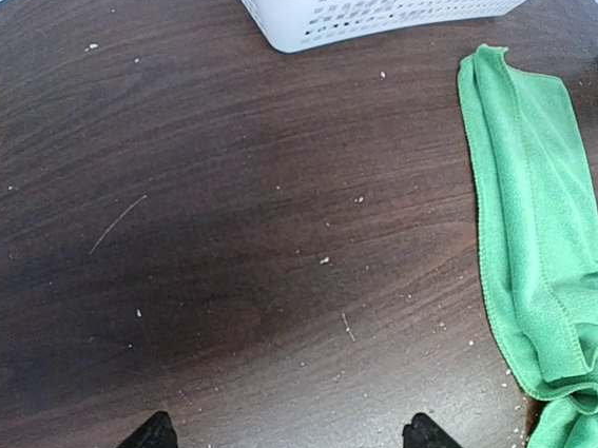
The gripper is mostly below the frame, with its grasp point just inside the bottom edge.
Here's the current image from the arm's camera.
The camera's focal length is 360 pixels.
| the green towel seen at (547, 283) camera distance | 20.7 cm |
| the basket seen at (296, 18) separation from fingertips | 22.6 cm |
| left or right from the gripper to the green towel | right |
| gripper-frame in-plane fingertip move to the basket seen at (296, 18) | right: 0.4 cm, up: 14.2 cm |
